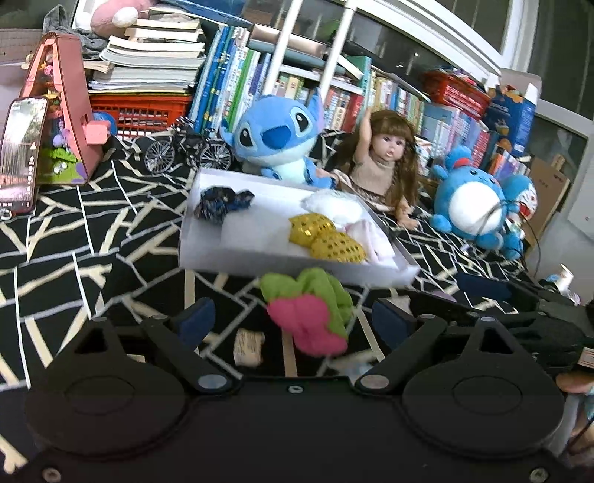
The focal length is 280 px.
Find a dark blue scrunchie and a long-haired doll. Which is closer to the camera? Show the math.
Dark blue scrunchie: at (222, 203), depth ~ 30.3 cm
Long-haired doll: at (387, 156), depth ~ 53.2 cm
Comparison: 30.3 < 53.2
Answer: dark blue scrunchie
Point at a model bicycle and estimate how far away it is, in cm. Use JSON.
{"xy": [186, 148], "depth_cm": 48.0}
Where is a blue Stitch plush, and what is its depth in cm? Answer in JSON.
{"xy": [274, 137], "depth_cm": 43.4}
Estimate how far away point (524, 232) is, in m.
0.70
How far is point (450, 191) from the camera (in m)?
0.60
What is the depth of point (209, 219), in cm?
34.7
